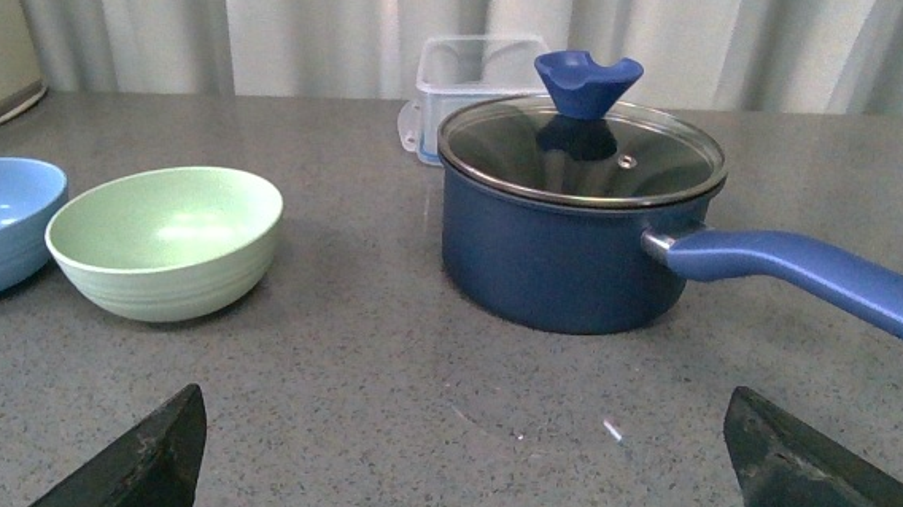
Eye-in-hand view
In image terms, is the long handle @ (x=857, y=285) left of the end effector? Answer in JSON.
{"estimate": false}

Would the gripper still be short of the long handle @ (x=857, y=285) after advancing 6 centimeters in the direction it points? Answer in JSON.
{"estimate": true}

